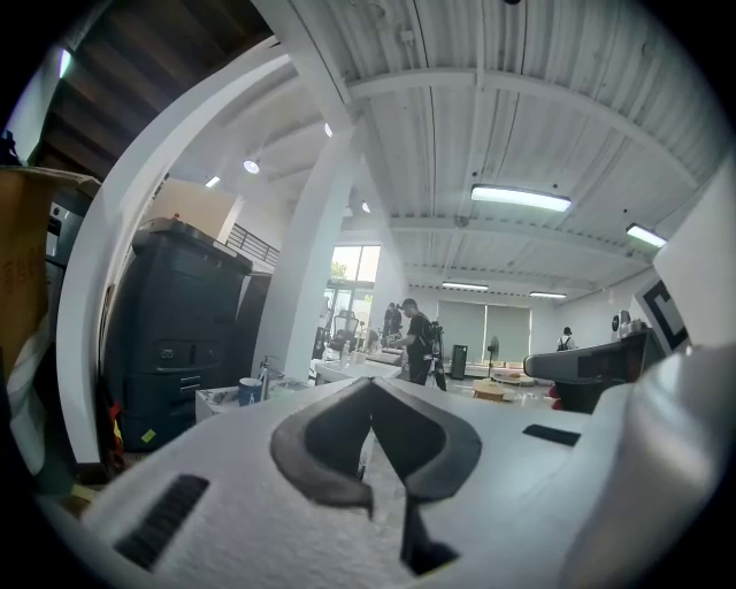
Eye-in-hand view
Question: Is the spot at column 429, row 200 less than 100 cm out from the lens? Format: JSON
Answer: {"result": false}

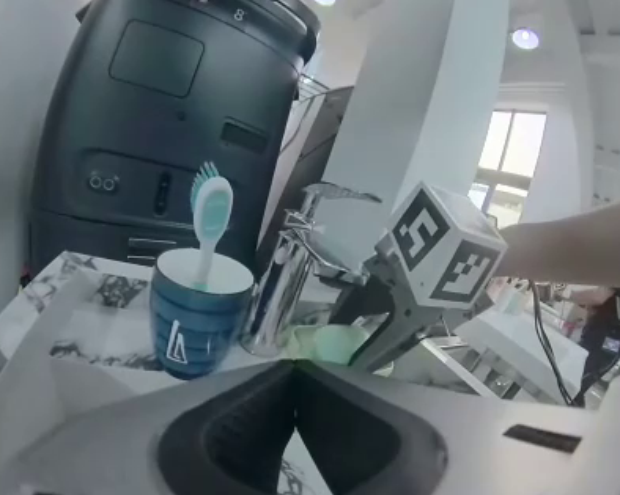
Question: Is the spot at column 381, row 275 less than 10 cm out from the lens? Format: JSON
Answer: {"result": false}

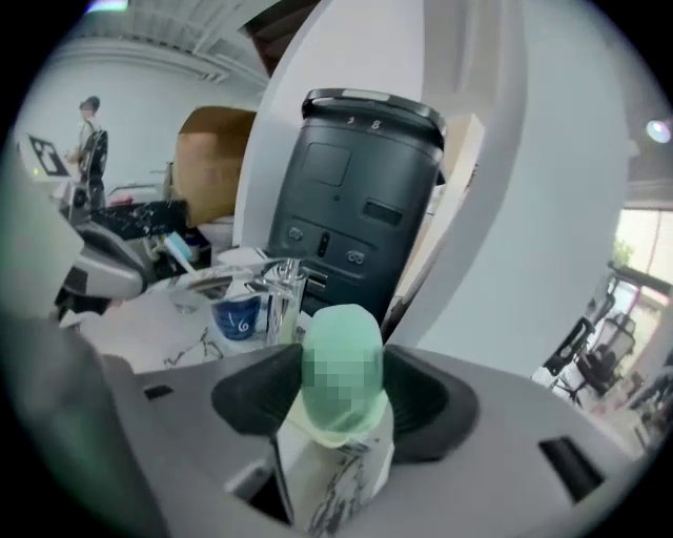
Question: Is the spot at column 380, row 255 less than 20 cm out from the lens? Format: JSON
Answer: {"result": false}

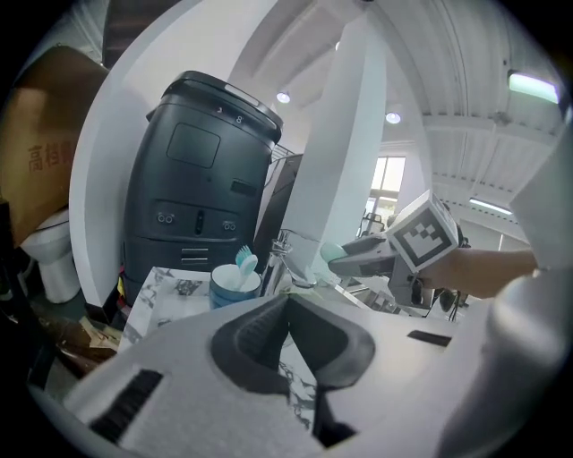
Question: Is the spot at column 395, row 155 less than 200 cm out from the lens? Format: JSON
Answer: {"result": false}

